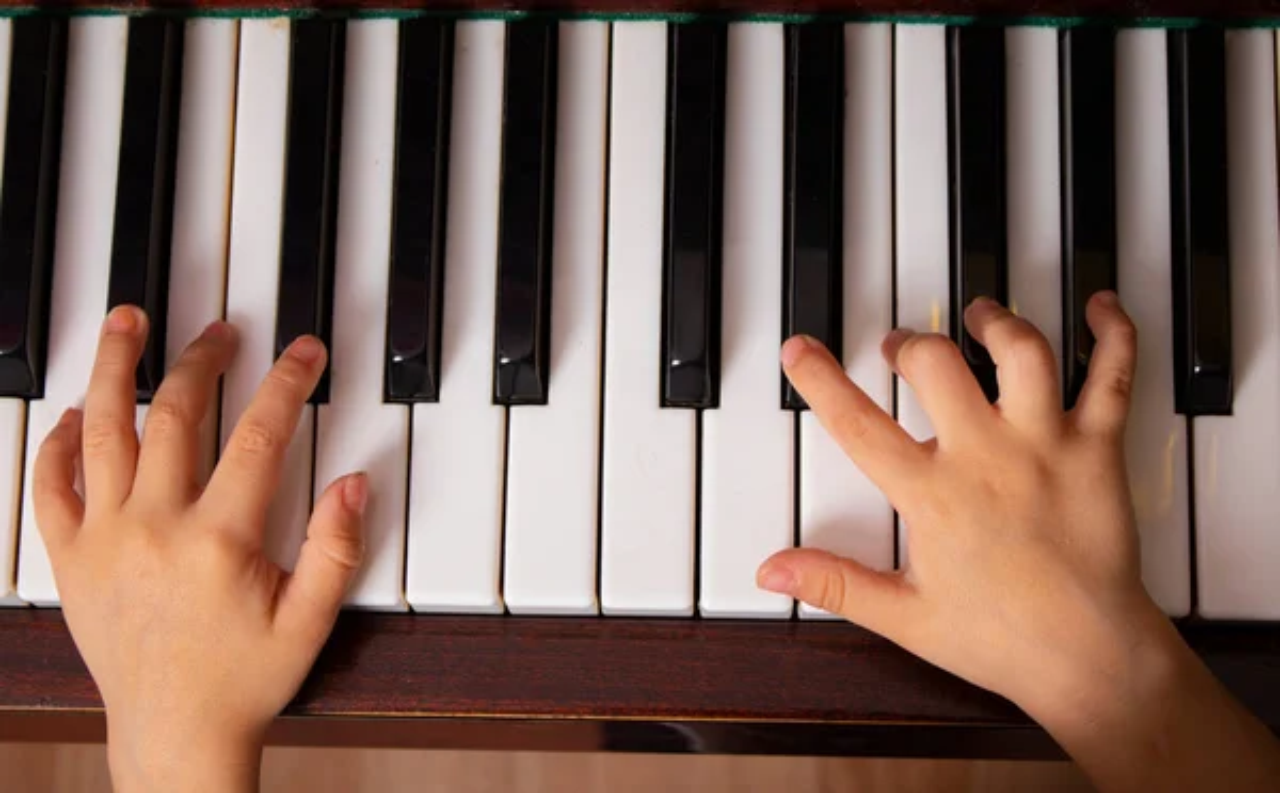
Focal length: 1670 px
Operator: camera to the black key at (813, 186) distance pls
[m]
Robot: 0.413 m.
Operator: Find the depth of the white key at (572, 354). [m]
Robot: 0.413 m.
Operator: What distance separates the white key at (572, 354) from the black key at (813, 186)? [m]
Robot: 0.073 m.
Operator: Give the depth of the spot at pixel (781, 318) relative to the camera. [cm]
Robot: 41.4 cm.
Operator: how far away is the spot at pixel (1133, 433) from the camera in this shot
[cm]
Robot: 41.3 cm.
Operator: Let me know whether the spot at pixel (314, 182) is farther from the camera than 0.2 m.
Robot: Yes.
